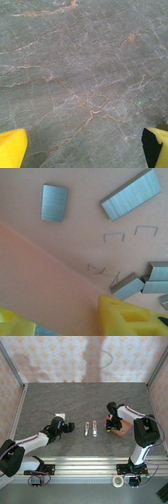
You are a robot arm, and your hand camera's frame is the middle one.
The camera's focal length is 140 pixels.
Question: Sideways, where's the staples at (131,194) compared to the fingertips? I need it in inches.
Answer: Probably 1.3 inches to the right.

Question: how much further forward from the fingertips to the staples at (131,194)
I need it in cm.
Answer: I'd say 0.6 centimetres.

